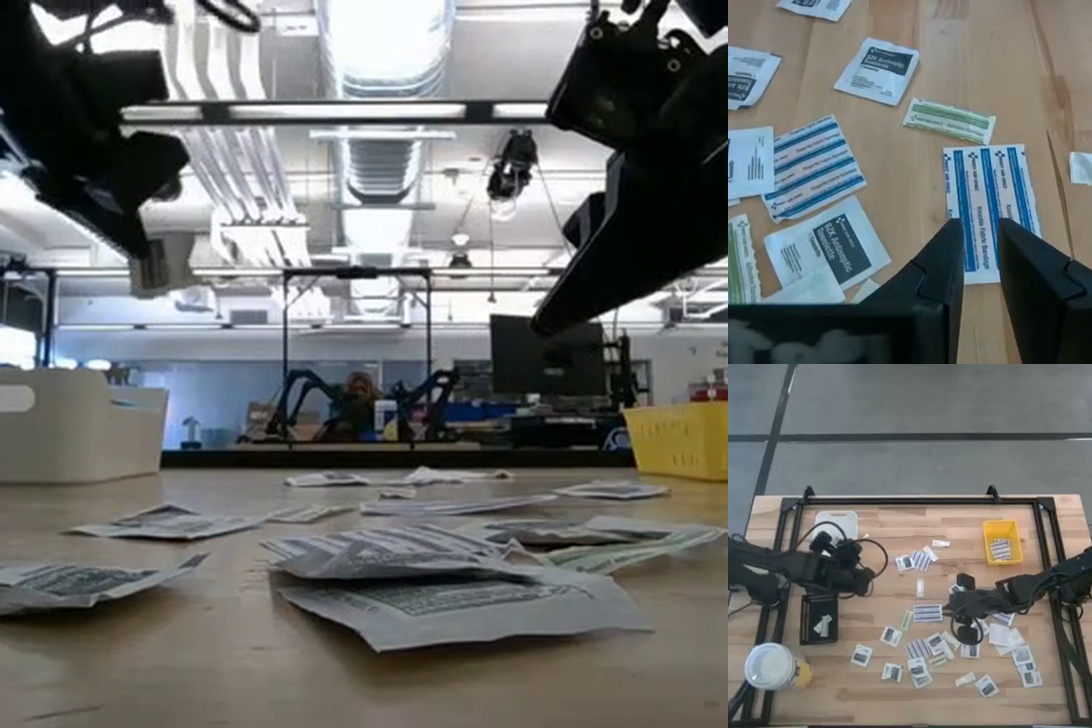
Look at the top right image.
forward distance from the fingertips along the tool axis to the green-striped strip seen at <950, 119> = 132 millimetres.
distance from camera to the blue-striped strip seen at <982, 206> = 200 millimetres.
pre-approach gripper alignment for the green-striped strip seen at <950, 119> = 15 millimetres left, then 14 millimetres up.
